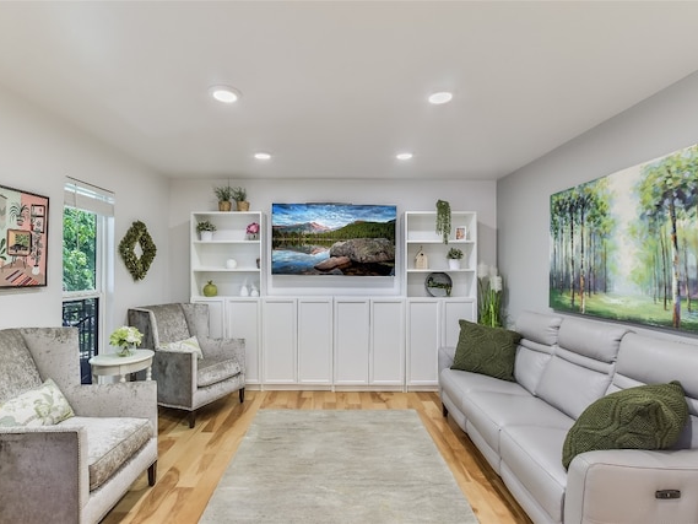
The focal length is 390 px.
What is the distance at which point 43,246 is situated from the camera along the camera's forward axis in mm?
2539

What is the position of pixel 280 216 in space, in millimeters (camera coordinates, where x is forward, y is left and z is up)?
(4524, 802, 525)

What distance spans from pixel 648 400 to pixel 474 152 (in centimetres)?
246

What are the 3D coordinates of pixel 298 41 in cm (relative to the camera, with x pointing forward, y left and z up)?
(179, 23, 101)

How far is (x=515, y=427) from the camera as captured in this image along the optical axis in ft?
7.52

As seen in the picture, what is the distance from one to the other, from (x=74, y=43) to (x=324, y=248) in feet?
10.1

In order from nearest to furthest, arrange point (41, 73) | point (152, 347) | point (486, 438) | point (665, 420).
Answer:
point (665, 420) → point (41, 73) → point (486, 438) → point (152, 347)

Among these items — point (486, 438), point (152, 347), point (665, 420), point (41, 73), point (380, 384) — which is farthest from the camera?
point (380, 384)

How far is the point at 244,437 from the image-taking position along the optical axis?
3.16 m

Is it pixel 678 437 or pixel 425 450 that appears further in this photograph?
pixel 425 450

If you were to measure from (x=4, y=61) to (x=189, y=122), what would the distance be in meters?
1.03

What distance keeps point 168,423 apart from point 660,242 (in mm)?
3878

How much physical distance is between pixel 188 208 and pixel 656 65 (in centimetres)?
435

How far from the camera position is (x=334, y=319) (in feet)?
14.2

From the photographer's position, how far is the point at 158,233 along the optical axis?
4326mm

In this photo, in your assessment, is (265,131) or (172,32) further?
(265,131)

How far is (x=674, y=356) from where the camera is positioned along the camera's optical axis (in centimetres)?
198

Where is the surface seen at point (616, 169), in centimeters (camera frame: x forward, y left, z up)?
(275, -182, 63)

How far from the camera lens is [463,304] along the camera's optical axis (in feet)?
14.4

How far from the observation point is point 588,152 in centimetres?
306

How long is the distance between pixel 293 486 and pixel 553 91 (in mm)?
2868

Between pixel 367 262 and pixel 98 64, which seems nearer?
pixel 98 64

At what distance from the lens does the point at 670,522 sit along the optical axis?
1.63 m
